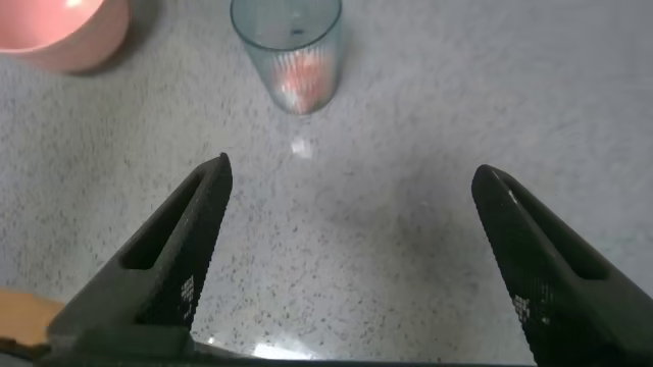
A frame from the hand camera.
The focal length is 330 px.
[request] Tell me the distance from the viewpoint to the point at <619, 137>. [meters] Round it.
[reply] about 0.31m
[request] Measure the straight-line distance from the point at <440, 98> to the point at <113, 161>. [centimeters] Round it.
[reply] about 34cm
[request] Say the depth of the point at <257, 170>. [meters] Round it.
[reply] about 0.32m
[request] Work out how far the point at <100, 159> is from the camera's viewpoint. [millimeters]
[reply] about 337mm
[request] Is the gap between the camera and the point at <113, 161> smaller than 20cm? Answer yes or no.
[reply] no
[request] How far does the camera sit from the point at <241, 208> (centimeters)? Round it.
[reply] about 31cm
